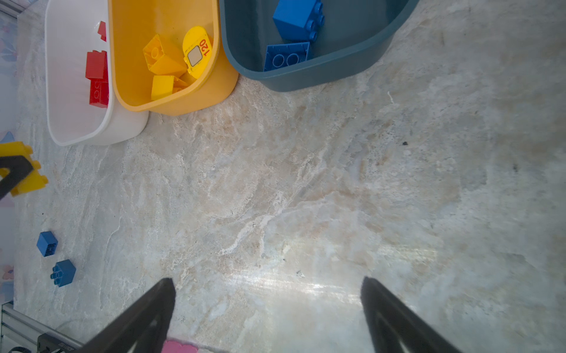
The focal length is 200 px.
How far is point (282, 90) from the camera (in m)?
0.219
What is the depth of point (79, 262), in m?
0.387
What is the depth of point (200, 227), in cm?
27.8
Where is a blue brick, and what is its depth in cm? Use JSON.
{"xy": [297, 16], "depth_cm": 19.5}
